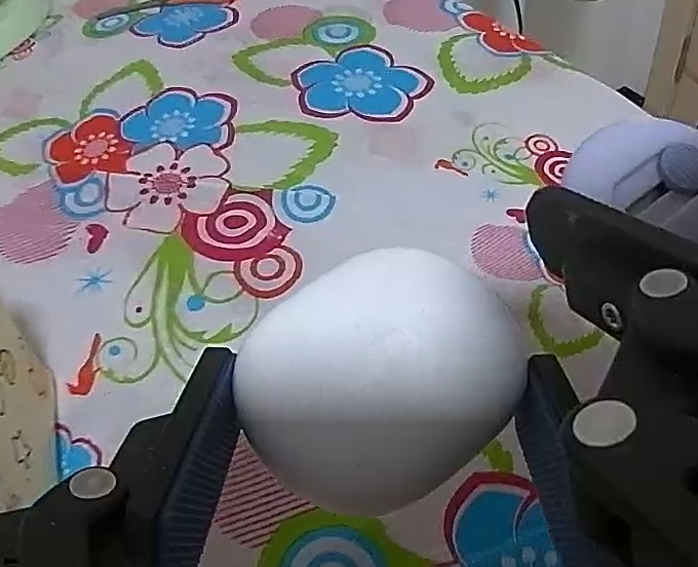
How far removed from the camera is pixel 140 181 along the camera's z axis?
1.077 feet

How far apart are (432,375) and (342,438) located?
0.060 feet

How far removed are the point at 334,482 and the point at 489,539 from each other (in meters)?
0.123

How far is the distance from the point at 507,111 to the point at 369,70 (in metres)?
0.093

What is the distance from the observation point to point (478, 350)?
0.359 ft

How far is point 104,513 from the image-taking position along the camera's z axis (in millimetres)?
72

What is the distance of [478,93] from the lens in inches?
14.05

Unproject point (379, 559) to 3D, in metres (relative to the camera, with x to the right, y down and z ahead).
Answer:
(0.009, 0.094, 0.201)

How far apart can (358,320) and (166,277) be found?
19.3 centimetres

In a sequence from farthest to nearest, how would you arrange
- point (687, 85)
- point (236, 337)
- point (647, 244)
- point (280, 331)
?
point (687, 85) → point (236, 337) → point (280, 331) → point (647, 244)

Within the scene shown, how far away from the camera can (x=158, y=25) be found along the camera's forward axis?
17.39 inches

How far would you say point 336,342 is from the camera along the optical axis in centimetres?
11.0

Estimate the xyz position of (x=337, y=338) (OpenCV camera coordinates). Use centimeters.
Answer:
(-0.2, 1.0, 11.0)

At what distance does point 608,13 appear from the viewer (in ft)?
3.674

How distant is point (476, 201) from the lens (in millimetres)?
301

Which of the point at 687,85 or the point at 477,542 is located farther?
the point at 687,85

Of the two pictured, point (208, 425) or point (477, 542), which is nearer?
point (208, 425)

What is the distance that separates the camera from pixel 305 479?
0.106 metres

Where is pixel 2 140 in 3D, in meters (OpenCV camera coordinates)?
(-0.232, -0.088, 0.367)

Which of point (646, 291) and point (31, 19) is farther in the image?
point (31, 19)

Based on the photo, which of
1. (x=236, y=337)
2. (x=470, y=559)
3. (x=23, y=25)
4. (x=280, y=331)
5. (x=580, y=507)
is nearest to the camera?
(x=580, y=507)

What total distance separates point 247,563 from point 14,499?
0.081 metres

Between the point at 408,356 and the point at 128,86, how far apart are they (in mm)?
356
